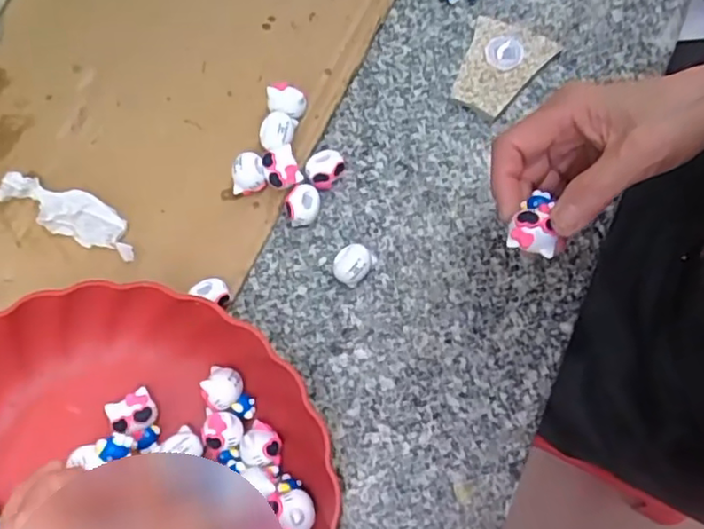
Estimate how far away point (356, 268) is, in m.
0.387
